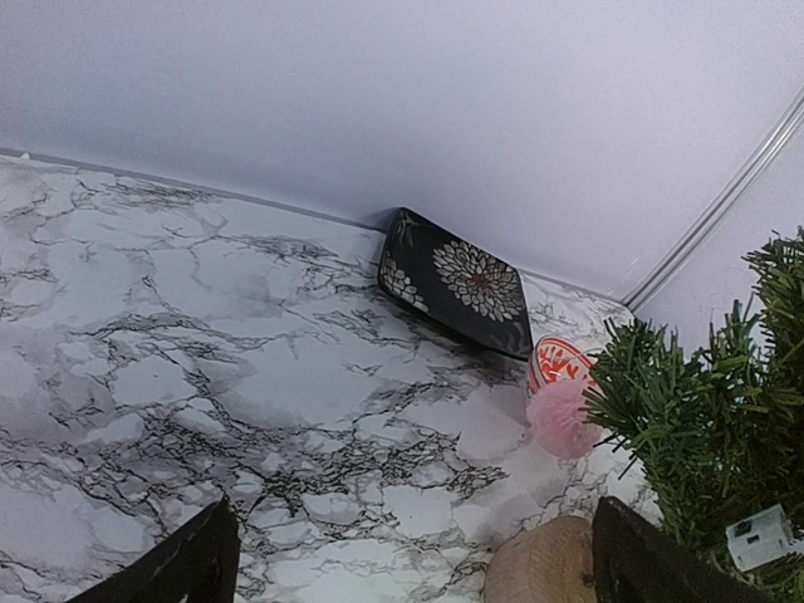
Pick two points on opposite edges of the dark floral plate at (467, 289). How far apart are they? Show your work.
Physical span ≈ 19.7 cm
Edge pixels: (385, 244), (530, 325)
Span in the image = √((530 - 385)² + (325 - 244)²) = 166 px
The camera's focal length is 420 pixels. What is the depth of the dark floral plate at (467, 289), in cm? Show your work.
Depth = focal length × physical span / span in the image = 420 × 19.7 / 166 = 49.8 cm
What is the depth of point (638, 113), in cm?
52.2
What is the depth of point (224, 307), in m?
0.32
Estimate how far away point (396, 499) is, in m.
0.28
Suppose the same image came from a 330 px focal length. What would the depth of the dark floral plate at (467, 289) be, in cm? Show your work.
Depth = focal length × physical span / span in the image = 330 × 19.7 / 166 = 39.2 cm
